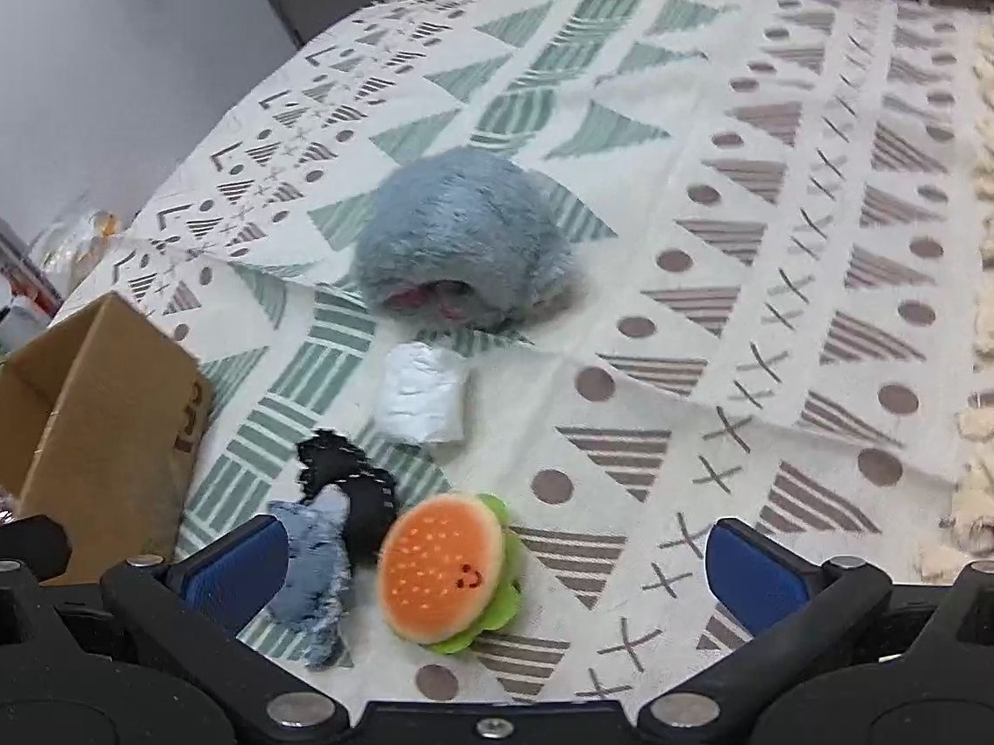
Operator: If a loop walks image rows from top to bottom, which of the squishy burger or the grey plush does it hit first?
Robot: the grey plush
Operator: If pixel rows were numbered from the bottom of the photo upward, which of the squishy burger or the grey plush would sit on a lower-numbered row?
Robot: the squishy burger
